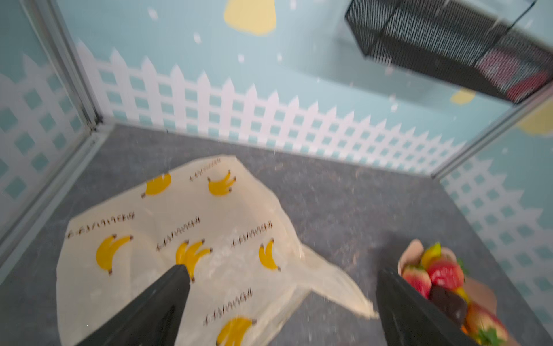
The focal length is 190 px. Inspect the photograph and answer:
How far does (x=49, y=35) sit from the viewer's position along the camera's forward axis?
14.28 inches

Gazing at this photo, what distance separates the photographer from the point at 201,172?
42.5cm

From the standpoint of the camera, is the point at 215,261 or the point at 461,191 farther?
the point at 461,191

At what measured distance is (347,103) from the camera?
548 mm

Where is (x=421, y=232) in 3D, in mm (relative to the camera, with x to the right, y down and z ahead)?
(423, 177, 570)

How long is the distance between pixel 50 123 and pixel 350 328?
2.259 feet

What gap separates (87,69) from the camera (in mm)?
436

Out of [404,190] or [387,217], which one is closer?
[387,217]

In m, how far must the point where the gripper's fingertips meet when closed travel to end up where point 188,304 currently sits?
0.275

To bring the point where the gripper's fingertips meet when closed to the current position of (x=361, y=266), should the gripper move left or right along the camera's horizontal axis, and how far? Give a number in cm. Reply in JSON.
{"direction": "right", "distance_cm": 19.2}

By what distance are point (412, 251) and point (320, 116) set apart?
38.9cm

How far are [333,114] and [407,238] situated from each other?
15.28 inches

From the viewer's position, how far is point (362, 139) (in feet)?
2.084

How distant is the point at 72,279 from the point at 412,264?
2.075ft

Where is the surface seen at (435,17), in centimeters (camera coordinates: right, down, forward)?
(30.2, -27.2, 37.1)

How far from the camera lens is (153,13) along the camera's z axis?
38.4cm

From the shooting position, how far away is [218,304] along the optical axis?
0.299m

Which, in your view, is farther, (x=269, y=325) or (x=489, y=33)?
(x=489, y=33)

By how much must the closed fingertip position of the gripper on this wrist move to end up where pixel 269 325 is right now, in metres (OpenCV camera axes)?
(-0.014, 0.193, 0.226)

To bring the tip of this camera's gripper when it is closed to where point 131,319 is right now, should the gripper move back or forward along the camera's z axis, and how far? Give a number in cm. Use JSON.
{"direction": "back", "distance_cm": 3.2}

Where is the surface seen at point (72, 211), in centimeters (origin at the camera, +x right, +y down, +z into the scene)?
(-37.3, 7.4, 35.0)

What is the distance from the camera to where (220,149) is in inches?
21.51

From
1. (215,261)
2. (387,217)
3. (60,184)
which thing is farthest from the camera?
(387,217)

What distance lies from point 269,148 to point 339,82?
0.262 metres

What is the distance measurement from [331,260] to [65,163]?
1.984 ft

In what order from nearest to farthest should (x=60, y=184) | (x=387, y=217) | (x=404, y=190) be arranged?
(x=60, y=184) → (x=387, y=217) → (x=404, y=190)

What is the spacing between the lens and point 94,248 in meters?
0.303
